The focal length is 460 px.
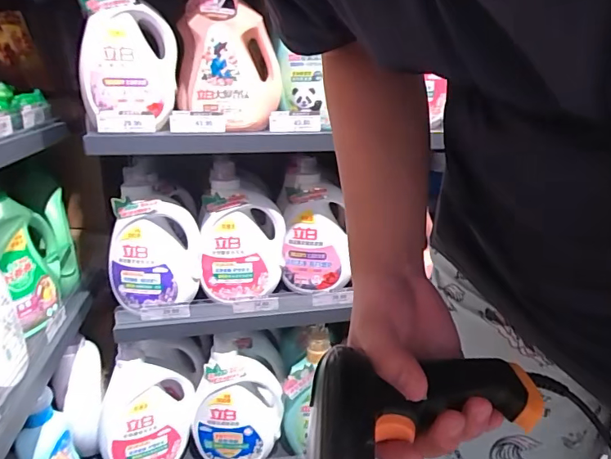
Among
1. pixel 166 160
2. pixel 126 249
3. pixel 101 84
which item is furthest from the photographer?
pixel 166 160

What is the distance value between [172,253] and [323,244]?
1.078ft

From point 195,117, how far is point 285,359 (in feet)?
2.131

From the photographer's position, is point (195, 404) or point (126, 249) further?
point (195, 404)

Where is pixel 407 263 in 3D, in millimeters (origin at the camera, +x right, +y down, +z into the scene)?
(80, 27, 360)

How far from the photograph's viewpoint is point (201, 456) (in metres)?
1.099

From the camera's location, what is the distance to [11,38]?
1.561 m

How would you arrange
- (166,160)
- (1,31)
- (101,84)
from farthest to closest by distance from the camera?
(1,31) → (166,160) → (101,84)

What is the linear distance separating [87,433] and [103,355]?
7.05 inches

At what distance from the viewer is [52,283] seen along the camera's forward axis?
3.207 ft

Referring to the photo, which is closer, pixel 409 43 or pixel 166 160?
pixel 409 43

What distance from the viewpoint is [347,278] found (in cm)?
107.1

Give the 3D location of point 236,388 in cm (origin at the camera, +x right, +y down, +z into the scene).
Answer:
(-15.6, 36.1, 105.3)

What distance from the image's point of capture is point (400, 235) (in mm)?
368

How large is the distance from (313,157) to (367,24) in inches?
31.01

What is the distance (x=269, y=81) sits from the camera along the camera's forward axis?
3.033 feet

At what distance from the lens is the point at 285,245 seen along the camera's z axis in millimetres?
1063

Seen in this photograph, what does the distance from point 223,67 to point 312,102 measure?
187 mm

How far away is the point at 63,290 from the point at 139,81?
49.0 centimetres

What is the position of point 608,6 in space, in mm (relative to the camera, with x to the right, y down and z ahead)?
(108, -79, 163)

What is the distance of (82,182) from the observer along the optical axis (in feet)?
3.880

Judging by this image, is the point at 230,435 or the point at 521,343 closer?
the point at 521,343

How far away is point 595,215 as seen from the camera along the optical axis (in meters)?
0.274
